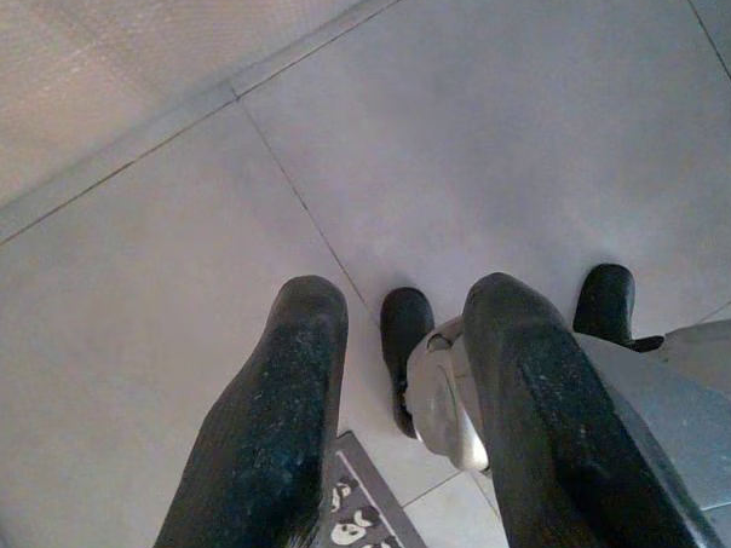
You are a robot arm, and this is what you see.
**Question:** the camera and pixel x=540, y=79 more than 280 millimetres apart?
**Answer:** yes

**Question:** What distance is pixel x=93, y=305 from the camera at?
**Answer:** 636 millimetres

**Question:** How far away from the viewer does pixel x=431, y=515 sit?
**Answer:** 667 millimetres

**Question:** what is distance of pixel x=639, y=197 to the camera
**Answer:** 652 millimetres

